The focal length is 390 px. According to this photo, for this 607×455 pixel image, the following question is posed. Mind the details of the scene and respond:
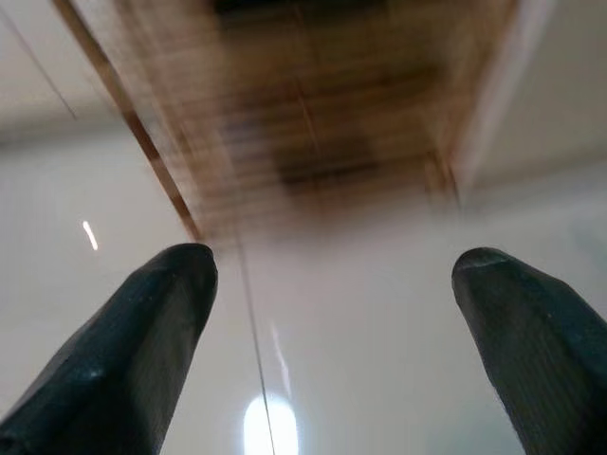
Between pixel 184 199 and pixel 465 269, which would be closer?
pixel 465 269

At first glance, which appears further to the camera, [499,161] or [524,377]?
[499,161]

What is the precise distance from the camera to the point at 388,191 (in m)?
0.89

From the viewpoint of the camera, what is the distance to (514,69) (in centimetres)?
67.1

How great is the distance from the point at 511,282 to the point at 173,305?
67 mm

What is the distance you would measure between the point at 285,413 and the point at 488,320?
0.68 metres

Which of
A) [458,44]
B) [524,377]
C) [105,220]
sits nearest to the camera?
[524,377]

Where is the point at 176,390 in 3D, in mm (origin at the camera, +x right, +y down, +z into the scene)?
(-27, 34, 79)

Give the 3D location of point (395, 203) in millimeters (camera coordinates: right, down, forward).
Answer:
(197, -58, 875)

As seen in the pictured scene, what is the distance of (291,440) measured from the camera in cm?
65.8

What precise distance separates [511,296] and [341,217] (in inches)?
31.22

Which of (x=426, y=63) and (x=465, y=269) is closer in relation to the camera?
(x=465, y=269)

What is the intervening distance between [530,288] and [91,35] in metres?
0.63

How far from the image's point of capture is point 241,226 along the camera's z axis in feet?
2.87

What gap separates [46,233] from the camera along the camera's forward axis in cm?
89.9

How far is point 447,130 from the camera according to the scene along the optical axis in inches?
31.80

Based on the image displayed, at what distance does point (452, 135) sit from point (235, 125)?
453 millimetres

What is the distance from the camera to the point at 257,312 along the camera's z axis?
0.79 m

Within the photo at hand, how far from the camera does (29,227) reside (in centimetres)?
91.0

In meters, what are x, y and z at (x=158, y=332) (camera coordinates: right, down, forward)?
(-0.026, 0.018, 0.066)

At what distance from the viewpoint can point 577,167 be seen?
2.910 ft

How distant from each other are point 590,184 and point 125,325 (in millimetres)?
1058

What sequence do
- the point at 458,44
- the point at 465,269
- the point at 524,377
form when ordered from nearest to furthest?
the point at 524,377
the point at 465,269
the point at 458,44
